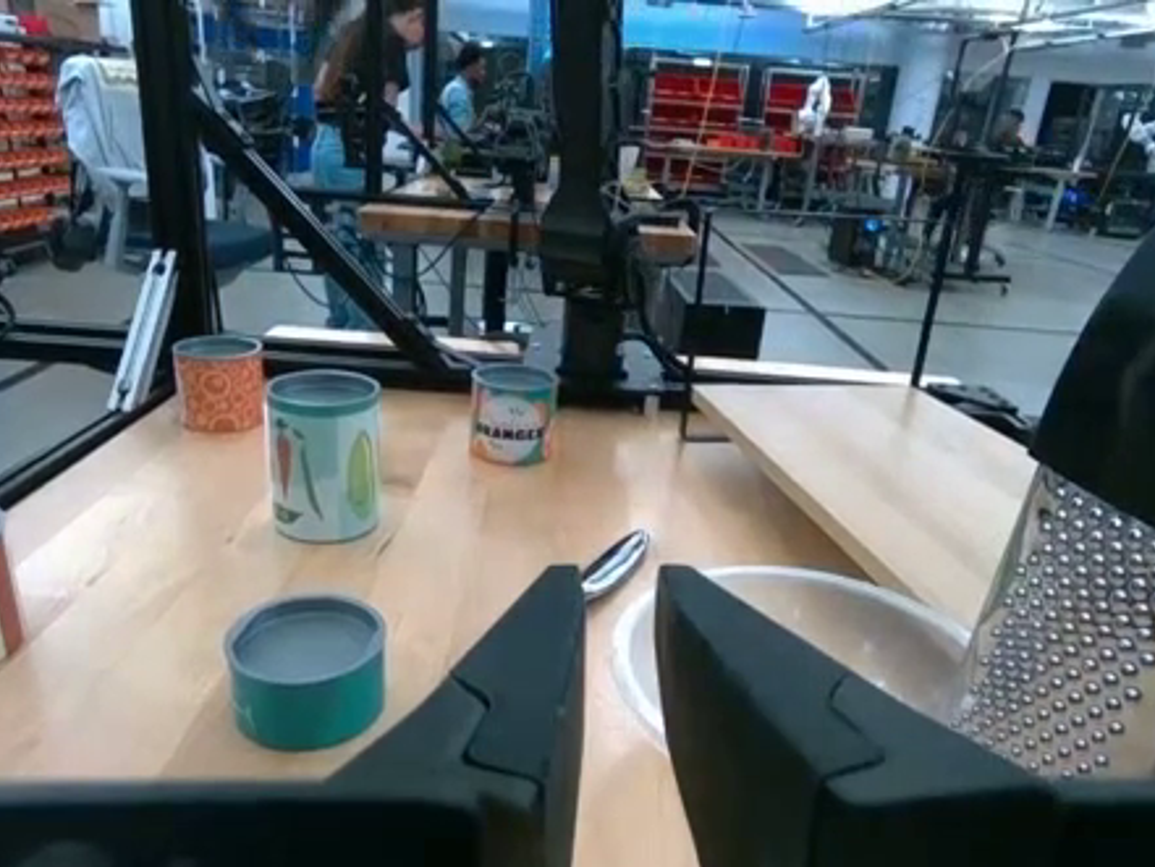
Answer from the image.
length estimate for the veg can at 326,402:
104 mm
